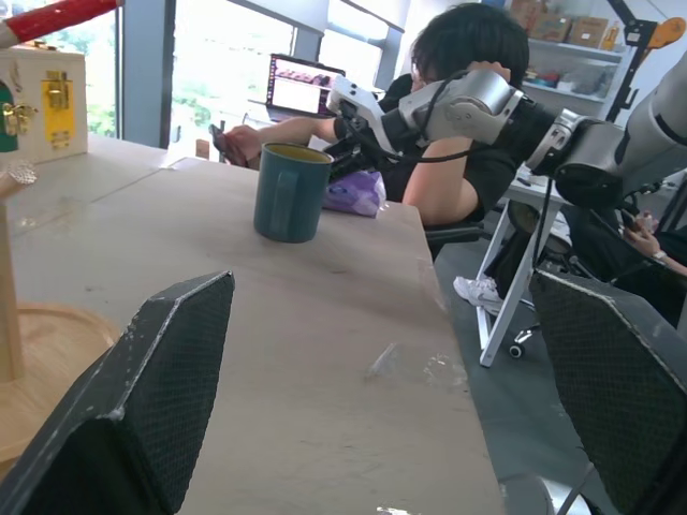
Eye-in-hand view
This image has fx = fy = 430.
**Question:** Depth check: is the pack at <361, 193> in front of the mug at <290, 191> from the camera's point of view? Reply YES or NO.
**Answer:** NO

**Question:** What depth does the camera see point <8, 130> at?
**Answer:** 45 cm

**Question:** Point <335, 236> is further than point <187, 432> by how much?
**Answer:** 43 cm

**Question:** Would point <381, 312> be more than 20 cm from the camera in this shot? Reply YES or NO.
**Answer:** YES

**Question:** Could you work out the distance between the pack at <361, 193> and point <8, 130>?
**Answer:** 41 cm

**Question:** I need to know which is nearer the camera, point <85, 374> or point <174, 164>.
**Answer:** Point <85, 374>

